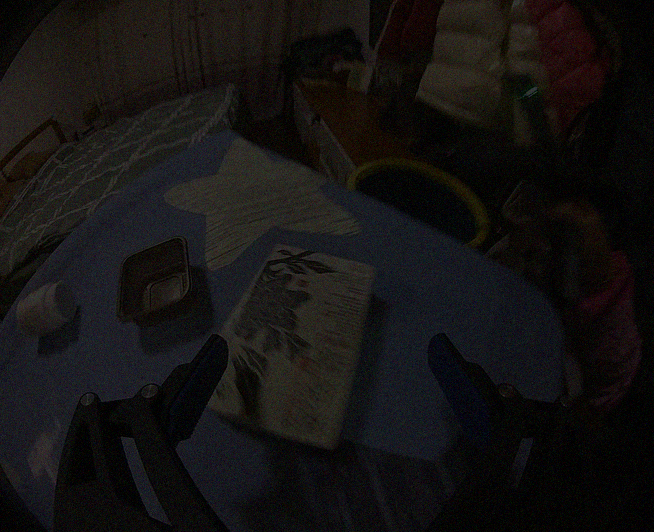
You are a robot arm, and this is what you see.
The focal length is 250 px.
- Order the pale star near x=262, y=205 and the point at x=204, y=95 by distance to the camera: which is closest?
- The pale star near x=262, y=205.
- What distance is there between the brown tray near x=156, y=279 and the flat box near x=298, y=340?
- 143 millimetres.
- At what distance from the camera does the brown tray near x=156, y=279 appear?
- 181 millimetres.
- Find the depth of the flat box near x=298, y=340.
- 130 millimetres.
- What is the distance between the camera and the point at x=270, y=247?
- 207 millimetres.
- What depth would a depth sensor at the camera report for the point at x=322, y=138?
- 1026 millimetres.
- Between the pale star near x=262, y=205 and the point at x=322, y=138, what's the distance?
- 949 millimetres.
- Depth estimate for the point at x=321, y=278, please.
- 156 millimetres.
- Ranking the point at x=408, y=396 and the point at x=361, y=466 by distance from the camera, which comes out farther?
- The point at x=408, y=396.
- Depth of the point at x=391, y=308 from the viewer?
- 176 millimetres.
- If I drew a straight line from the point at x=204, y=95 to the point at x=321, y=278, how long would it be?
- 2032 millimetres.
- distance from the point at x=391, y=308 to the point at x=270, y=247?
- 108 millimetres.
